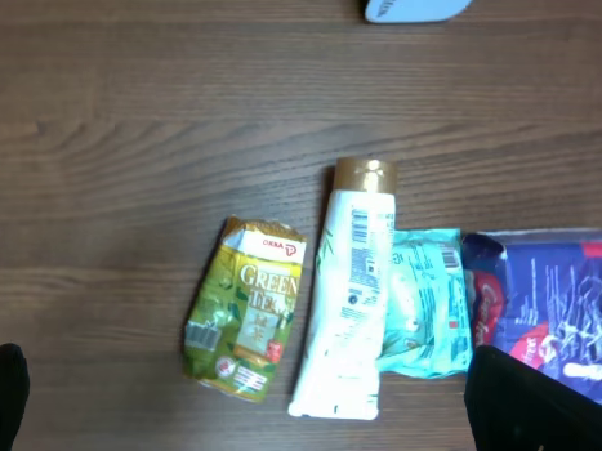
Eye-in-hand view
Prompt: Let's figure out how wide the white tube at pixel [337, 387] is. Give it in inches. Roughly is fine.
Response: 2 inches.

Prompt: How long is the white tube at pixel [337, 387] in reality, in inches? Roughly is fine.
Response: 8 inches.

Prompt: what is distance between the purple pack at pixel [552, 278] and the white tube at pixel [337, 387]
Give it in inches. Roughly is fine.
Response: 7 inches.

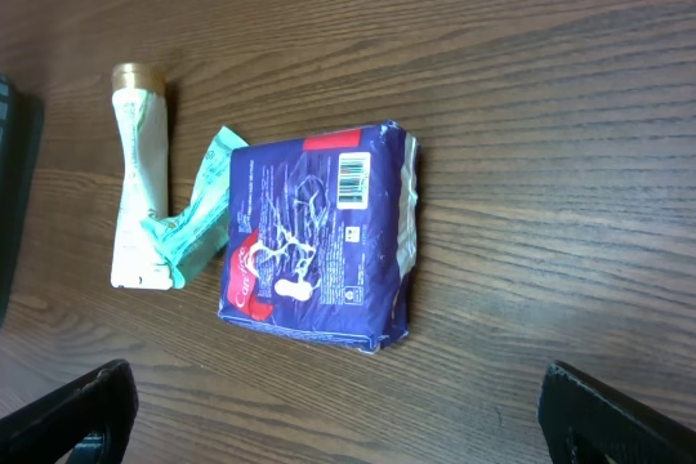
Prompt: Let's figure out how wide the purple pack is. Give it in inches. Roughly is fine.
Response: 5 inches.

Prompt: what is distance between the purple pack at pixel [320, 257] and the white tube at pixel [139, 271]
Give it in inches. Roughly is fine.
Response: 8 inches.

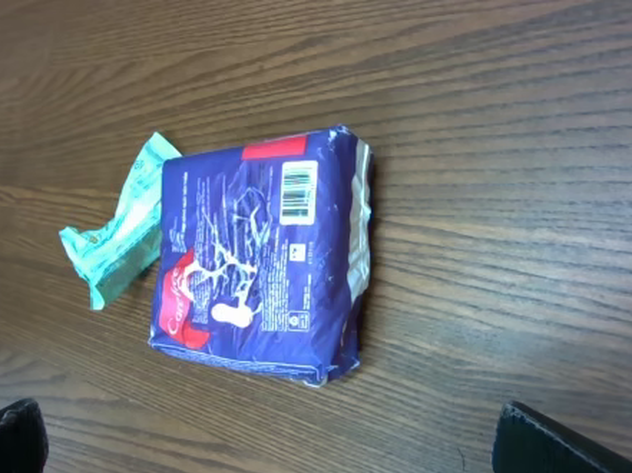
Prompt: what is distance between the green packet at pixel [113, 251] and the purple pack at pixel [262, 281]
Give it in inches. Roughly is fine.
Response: 6 inches.

